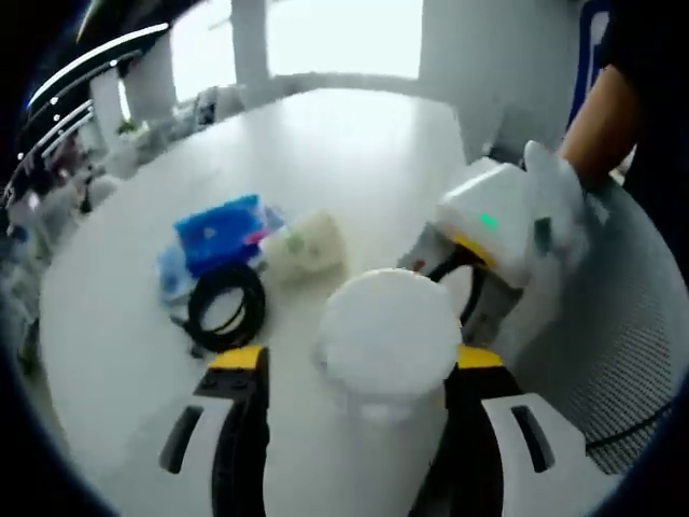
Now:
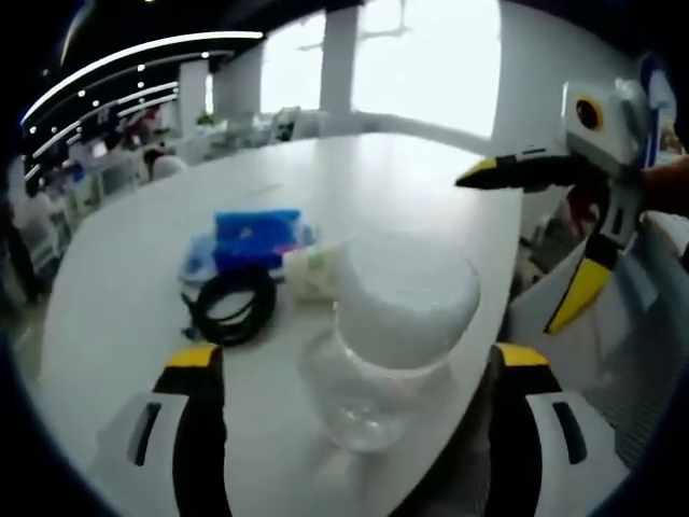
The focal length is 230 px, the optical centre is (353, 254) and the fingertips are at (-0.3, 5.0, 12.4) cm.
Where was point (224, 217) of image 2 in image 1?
[184, 225]
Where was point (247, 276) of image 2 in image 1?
[226, 275]
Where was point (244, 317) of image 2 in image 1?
[242, 318]
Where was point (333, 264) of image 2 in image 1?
[311, 239]
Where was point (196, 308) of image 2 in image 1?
[191, 326]
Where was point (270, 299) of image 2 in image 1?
[260, 292]
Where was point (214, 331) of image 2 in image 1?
[218, 341]
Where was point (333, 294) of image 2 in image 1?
[320, 268]
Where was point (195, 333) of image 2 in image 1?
[200, 350]
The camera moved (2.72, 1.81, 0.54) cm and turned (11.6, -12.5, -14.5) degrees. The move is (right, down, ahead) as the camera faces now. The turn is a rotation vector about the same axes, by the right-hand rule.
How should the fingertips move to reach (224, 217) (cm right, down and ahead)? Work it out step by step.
Match in image 1: (184, 225)
Lens distortion: too large to triangulate
Depth by eye ≈ 28.7 cm
Right of the camera ≈ -18.5 cm
Down from the camera ≈ -5.3 cm
From the fingertips = (right, down, depth) − fingertips = (-18.5, -5.3, 28.7) − (-0.3, 5.0, 12.4) = (-18.2, -10.3, 16.3) cm
Between the fingers? no
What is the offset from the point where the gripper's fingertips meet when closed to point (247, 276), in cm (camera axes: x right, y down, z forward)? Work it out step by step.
Match in image 1: (226, 275)
Lens distortion: too large to triangulate
Depth by eye ≈ 26.0 cm
Right of the camera ≈ -13.1 cm
Down from the camera ≈ 2.7 cm
From the fingertips = (right, down, depth) − fingertips = (-13.1, 2.7, 26.0) − (-0.3, 5.0, 12.4) = (-12.8, -2.3, 13.6) cm
Between the fingers? no
